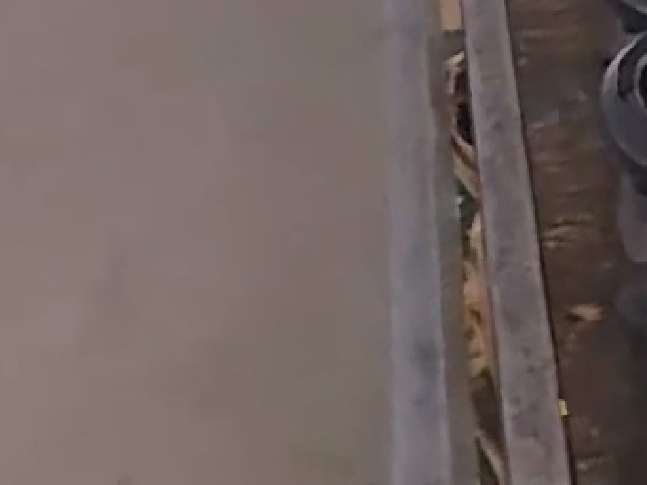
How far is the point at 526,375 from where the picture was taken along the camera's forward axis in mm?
653

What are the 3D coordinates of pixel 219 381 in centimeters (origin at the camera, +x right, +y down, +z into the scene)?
(-17.0, 23.1, 183.9)

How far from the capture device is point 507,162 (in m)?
0.764

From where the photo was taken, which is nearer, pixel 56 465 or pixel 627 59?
pixel 627 59

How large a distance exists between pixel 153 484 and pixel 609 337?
1511 millimetres

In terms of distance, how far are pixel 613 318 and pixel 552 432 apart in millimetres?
93

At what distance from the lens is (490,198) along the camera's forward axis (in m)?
0.750

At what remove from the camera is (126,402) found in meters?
1.951

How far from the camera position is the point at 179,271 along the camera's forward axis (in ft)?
6.183

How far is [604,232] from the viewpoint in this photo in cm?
70.2

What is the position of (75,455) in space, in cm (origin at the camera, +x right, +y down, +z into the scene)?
(-43.9, 38.0, 200.2)

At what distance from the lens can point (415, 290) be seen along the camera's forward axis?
69.9cm

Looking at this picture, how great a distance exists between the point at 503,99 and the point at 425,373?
0.809 ft

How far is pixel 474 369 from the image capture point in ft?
4.805

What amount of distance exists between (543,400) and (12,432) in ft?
5.032

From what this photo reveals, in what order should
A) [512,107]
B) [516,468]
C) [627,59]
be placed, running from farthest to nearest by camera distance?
[512,107] → [516,468] → [627,59]

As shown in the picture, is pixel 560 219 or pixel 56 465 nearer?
pixel 560 219

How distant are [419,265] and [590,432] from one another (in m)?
0.157

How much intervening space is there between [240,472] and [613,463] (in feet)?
3.576

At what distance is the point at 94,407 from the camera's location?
77.34 inches

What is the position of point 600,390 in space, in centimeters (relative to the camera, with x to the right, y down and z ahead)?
(17.0, 9.1, 64.8)

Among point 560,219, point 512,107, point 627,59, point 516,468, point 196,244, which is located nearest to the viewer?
point 627,59

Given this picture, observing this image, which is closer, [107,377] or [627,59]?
[627,59]
